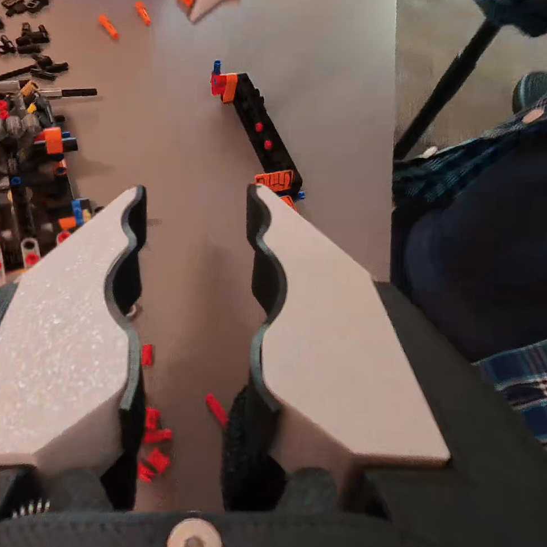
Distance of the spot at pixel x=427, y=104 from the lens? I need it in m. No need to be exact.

About 0.82 m.

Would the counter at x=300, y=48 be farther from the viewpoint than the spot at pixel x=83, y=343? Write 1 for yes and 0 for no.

1

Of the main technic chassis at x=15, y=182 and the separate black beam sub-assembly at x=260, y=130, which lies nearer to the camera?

The main technic chassis is closest.

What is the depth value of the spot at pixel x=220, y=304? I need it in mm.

Somewhere near 244 mm.

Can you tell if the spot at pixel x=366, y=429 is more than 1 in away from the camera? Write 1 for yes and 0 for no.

1

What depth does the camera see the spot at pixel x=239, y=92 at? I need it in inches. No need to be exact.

Its depth is about 12 in.

